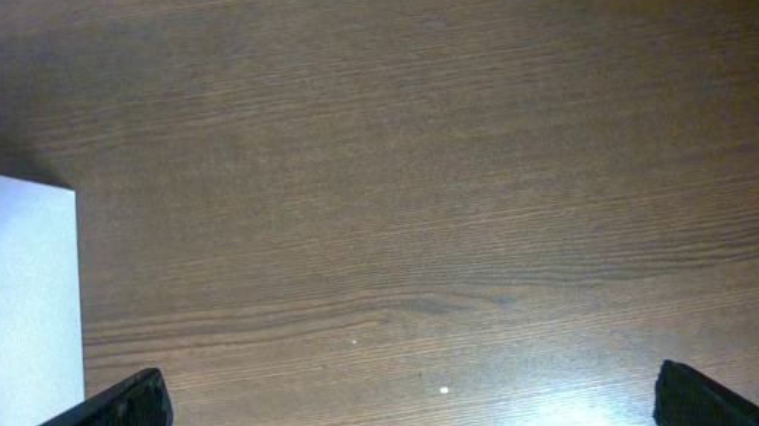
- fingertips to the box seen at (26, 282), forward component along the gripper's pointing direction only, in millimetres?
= 190
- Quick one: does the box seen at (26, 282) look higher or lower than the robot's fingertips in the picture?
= higher
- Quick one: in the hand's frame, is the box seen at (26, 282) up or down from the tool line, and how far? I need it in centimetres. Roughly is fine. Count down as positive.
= 9
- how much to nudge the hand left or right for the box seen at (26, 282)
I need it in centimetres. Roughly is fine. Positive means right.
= -24
